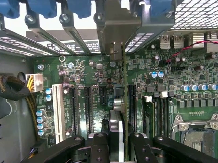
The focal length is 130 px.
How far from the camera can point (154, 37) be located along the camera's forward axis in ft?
0.34

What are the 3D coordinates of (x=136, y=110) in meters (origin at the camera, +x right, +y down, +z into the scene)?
(0.039, 0.038, 0.189)

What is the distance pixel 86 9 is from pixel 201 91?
0.648 feet

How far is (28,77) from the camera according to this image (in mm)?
162

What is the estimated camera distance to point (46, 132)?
18.9 cm

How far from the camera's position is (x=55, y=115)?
0.18m

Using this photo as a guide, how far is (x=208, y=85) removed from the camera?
0.632 ft

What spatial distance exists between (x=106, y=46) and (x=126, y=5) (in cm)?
6.2

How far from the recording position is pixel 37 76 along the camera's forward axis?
171mm

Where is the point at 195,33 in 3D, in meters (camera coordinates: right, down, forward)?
(0.105, -0.060, 0.160)

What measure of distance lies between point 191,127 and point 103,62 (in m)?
0.16

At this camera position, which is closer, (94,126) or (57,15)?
(57,15)

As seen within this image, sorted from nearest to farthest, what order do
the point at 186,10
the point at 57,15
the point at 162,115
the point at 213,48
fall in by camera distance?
the point at 57,15 < the point at 186,10 < the point at 213,48 < the point at 162,115

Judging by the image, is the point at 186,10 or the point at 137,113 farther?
the point at 137,113

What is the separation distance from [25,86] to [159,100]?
17.1 cm

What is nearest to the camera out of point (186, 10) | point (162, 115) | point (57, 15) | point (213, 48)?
point (57, 15)

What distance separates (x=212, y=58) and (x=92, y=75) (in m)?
0.17

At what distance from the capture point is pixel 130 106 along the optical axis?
188 mm

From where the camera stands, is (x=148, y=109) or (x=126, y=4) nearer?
(x=126, y=4)

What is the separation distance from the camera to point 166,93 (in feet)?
0.57

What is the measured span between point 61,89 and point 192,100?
0.19 m

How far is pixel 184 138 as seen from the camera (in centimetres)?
19.5

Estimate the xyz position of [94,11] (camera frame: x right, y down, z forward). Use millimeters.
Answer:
(-8, -41, 77)
